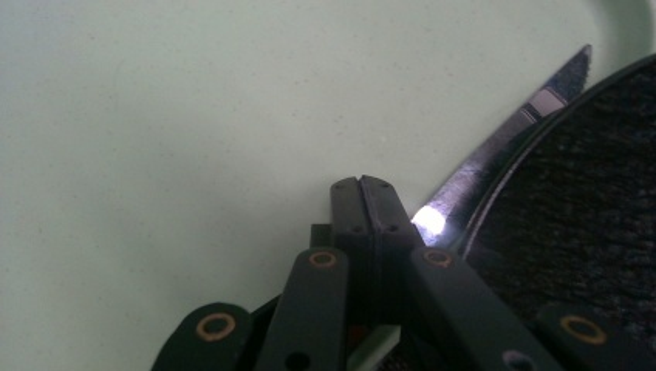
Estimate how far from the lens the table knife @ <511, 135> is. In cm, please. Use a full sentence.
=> The range from the camera to the table knife @ <511, 135> is 11.4 cm.
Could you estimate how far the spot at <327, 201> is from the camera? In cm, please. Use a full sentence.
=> Relative to the camera, the spot at <327, 201> sits at a depth of 11.5 cm.
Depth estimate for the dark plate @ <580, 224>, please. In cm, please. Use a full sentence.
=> The range from the camera to the dark plate @ <580, 224> is 9.4 cm.
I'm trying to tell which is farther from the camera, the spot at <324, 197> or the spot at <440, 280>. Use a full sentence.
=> Checking the spot at <324, 197> against the spot at <440, 280>, the farther from the camera turns out to be the spot at <324, 197>.
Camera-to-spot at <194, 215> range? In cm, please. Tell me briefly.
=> The camera depth at the spot at <194, 215> is 11.6 cm.
